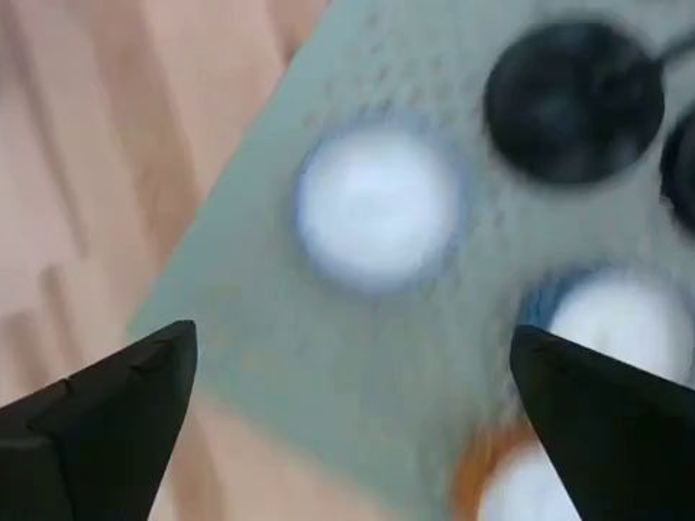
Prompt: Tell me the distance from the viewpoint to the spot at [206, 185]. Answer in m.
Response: The camera is 0.338 metres from the spot at [206, 185].

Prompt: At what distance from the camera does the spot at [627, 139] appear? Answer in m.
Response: It's about 0.187 metres away.

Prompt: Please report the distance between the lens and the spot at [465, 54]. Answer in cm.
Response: The depth is 18.8 centimetres.

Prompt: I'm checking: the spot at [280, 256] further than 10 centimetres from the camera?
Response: Yes

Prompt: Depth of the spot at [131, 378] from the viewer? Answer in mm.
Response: That's 72 millimetres.

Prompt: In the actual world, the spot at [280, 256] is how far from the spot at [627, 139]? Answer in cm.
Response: About 14.3 centimetres.

